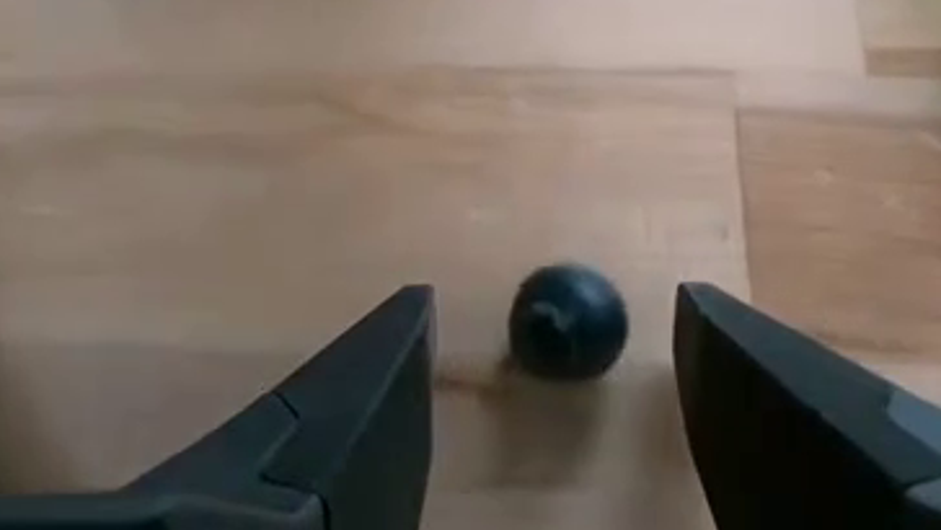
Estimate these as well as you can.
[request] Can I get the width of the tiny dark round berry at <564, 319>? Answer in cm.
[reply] about 1.5 centimetres
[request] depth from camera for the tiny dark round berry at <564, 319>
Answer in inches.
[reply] about 4.1 inches
